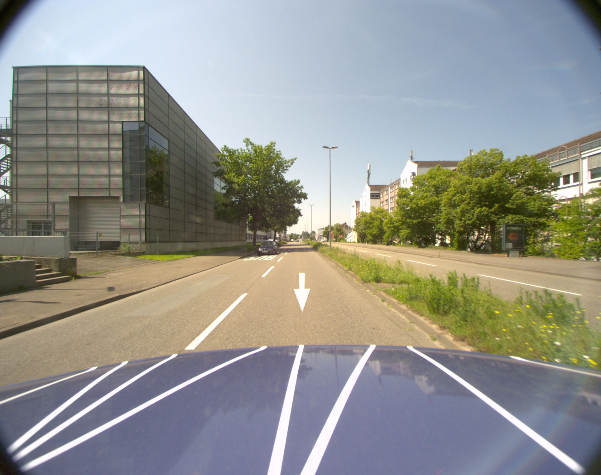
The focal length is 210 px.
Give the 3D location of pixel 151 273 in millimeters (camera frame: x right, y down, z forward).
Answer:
(-7344, 1632, 10340)

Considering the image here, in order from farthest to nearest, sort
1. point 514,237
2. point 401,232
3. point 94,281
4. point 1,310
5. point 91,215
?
point 401,232
point 91,215
point 514,237
point 94,281
point 1,310

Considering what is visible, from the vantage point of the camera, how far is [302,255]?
1997cm

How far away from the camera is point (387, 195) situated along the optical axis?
203 feet

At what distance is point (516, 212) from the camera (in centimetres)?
1599

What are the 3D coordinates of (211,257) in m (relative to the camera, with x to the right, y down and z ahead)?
(-7.74, 1.50, 18.18)

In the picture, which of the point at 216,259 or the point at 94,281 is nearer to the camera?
the point at 94,281

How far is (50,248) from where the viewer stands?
7.85m

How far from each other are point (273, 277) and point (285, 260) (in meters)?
6.73

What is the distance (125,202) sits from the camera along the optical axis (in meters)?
17.4

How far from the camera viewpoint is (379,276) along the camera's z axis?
669 cm

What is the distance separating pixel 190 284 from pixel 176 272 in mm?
3047

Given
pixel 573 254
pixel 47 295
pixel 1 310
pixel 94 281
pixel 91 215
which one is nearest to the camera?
pixel 1 310

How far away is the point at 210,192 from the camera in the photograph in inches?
1179

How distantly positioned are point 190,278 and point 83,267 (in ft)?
19.0

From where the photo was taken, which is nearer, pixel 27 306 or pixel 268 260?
pixel 27 306

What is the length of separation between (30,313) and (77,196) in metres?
18.1

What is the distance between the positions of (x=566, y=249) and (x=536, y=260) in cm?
162

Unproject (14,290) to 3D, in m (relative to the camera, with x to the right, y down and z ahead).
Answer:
(-8.37, 1.49, 6.16)

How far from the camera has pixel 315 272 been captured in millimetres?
10330

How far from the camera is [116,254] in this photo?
15.2 metres

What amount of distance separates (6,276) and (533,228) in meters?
27.8

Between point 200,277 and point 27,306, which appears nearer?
point 27,306
